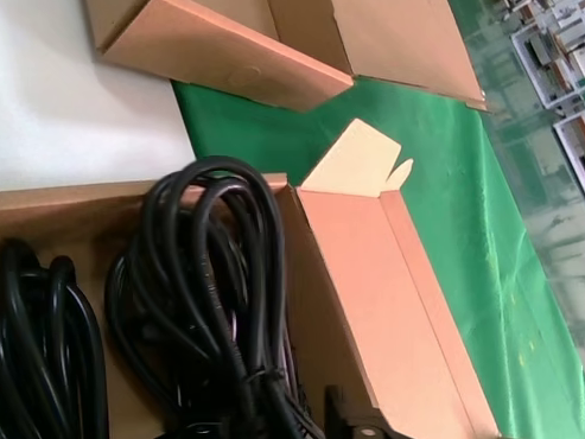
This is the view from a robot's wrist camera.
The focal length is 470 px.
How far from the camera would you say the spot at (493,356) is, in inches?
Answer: About 18.8 in from the camera.
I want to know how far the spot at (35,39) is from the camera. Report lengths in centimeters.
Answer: About 22.2 cm.
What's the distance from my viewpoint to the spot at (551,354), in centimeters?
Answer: That's 61.9 cm.
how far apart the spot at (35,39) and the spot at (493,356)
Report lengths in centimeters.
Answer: It comes to 47.7 cm.
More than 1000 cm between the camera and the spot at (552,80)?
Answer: no
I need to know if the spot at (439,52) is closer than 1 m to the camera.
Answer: yes
